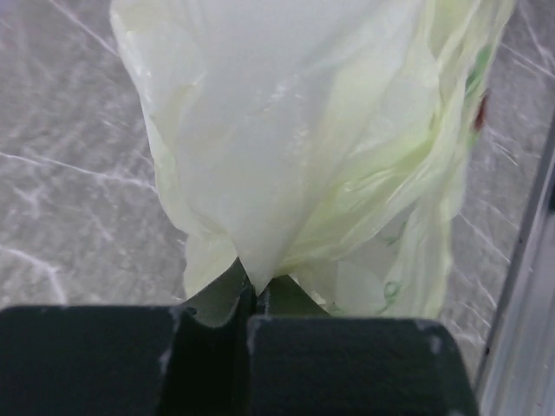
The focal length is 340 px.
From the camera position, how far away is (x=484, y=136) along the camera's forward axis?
410 mm

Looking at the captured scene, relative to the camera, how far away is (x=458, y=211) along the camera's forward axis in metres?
0.382

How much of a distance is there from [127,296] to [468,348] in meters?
0.355

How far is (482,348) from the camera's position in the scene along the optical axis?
0.345 metres

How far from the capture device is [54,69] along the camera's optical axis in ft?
1.380

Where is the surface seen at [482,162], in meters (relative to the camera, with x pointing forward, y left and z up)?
(0.400, -0.245, 0.057)

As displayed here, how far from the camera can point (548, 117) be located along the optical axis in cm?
41.9

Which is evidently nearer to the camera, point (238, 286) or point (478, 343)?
point (238, 286)

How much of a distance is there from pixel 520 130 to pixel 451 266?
0.200m

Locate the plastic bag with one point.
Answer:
(303, 130)

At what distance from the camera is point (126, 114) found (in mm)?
406

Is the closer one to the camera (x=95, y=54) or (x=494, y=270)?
(x=494, y=270)

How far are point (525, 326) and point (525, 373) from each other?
46 millimetres

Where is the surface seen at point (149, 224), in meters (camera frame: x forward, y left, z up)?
(0.371, 0.139, -0.015)

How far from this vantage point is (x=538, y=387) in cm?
33.5

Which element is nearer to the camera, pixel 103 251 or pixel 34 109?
pixel 103 251

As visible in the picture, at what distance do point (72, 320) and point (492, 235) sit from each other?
43.2 cm

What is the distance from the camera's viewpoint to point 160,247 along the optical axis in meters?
0.364
